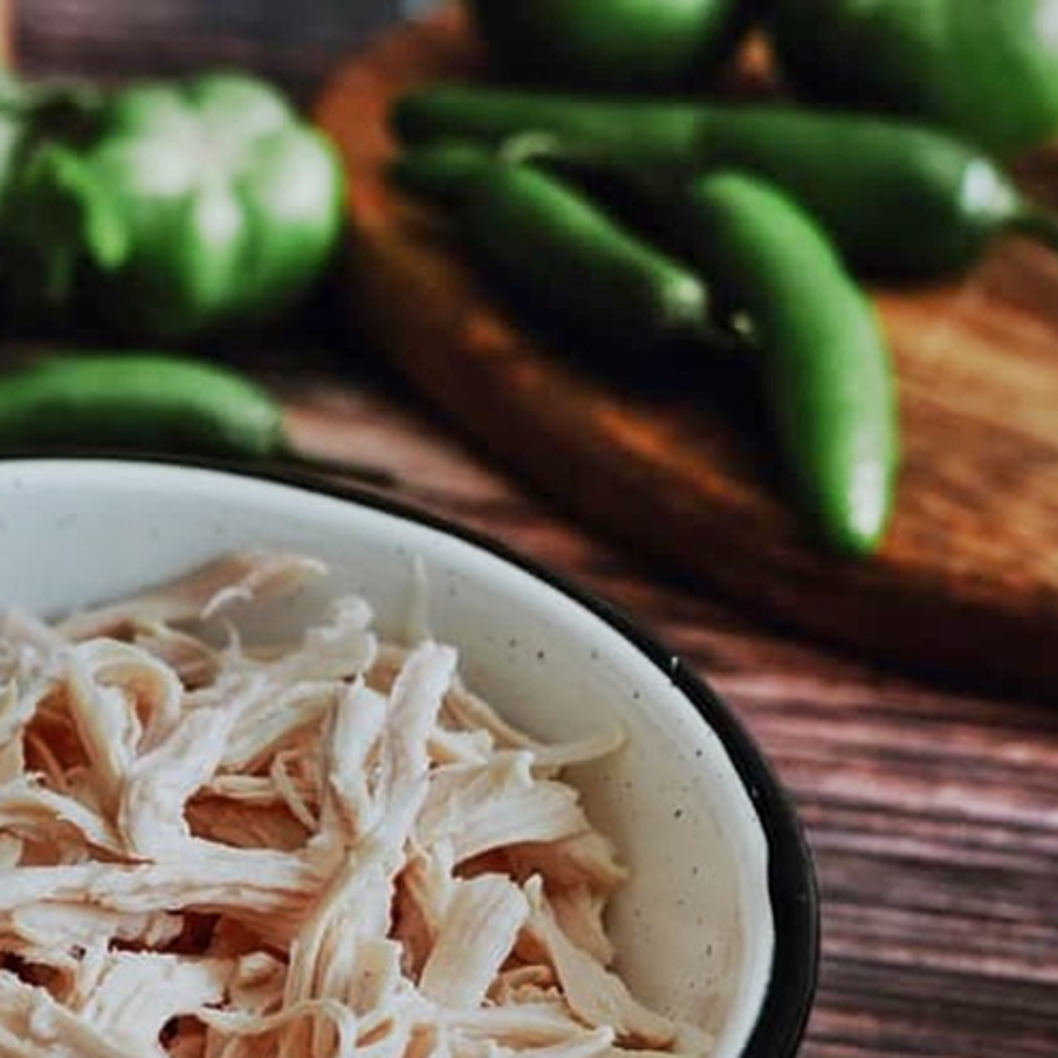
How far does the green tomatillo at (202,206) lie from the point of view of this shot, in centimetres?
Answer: The green tomatillo at (202,206) sits about 60.2 centimetres away.
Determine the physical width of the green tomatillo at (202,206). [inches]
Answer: That'd be about 1.6 inches.
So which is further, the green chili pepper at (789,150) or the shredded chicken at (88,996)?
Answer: It's the green chili pepper.
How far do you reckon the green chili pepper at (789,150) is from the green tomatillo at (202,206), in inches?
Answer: Looks like 3.5 inches.
